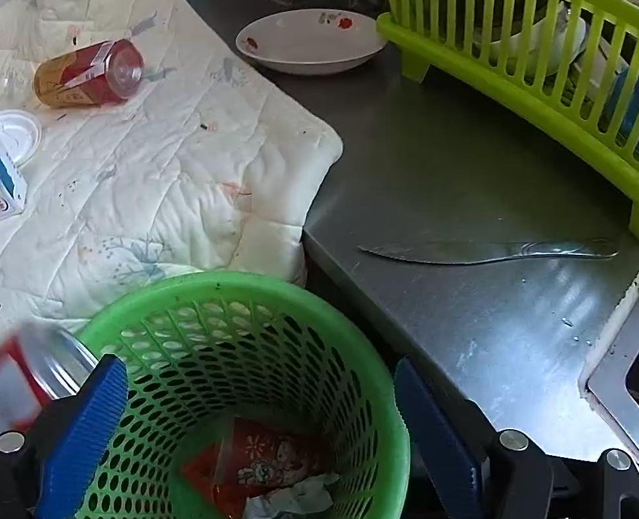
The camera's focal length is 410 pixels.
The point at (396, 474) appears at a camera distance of 22 cm.
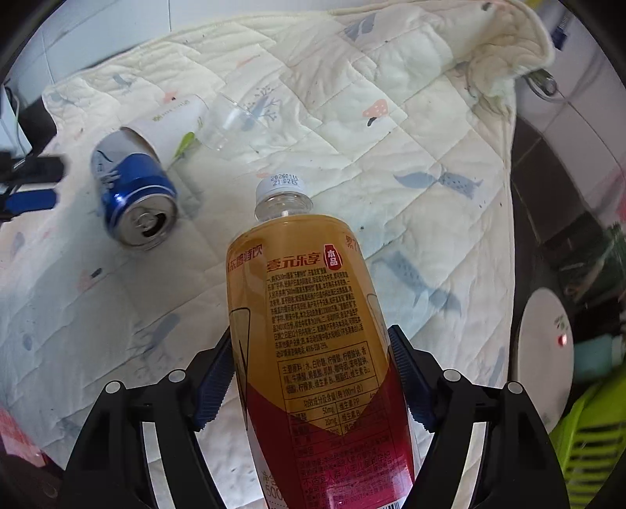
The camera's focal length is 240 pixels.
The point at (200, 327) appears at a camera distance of 15 cm.
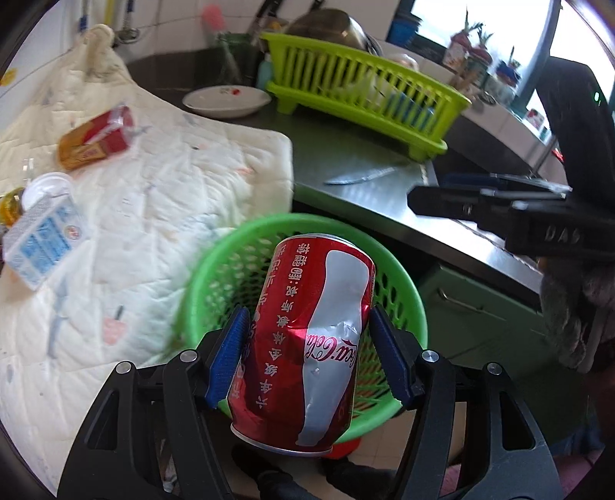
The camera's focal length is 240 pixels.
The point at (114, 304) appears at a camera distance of 15 cm.
